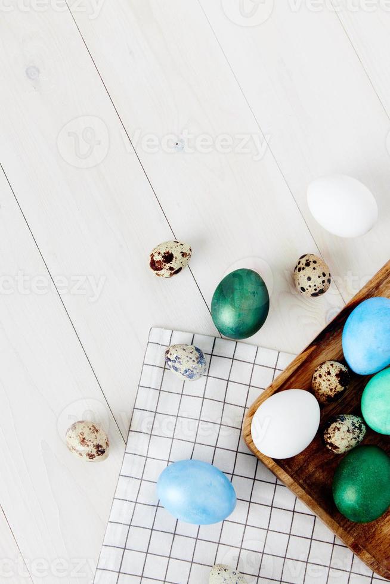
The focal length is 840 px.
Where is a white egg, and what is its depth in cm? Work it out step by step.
Location: (342, 205)
Edges: (309, 186), (374, 223)
Size in pixels = √((374 - 309)² + (223 - 186)²) = 75 px
Physical size ≈ 5.6 cm
Depth = focal length · physical size / size in pixels = 840 · 5.6 / 75 = 62.7 cm
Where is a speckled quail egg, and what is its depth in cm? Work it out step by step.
Location: (330, 381)
Edges: (319, 402), (339, 363)
Size in pixels = √((339 - 319)² + (402 - 363)²) = 44 px
Physical size ≈ 3.2 cm
Depth = focal length · physical size / size in pixels = 840 · 3.2 / 44 = 61.1 cm
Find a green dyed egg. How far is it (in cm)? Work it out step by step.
Location: (240, 304)
Edges: (232, 338), (248, 270)
Size in pixels = √((248 - 232)² + (338 - 270)²) = 70 px
Physical size ≈ 5.2 cm
Depth = focal length · physical size / size in pixels = 840 · 5.2 / 70 = 62.4 cm
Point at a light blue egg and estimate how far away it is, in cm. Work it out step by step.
Location: (196, 492)
Edges: (158, 478), (234, 507)
Size in pixels = √((234 - 158)² + (507 - 478)²) = 81 px
Physical size ≈ 5.9 cm
Depth = focal length · physical size / size in pixels = 840 · 5.9 / 81 = 61.2 cm
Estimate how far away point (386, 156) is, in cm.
68.6
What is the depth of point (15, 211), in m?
0.68
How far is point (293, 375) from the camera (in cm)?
61.3
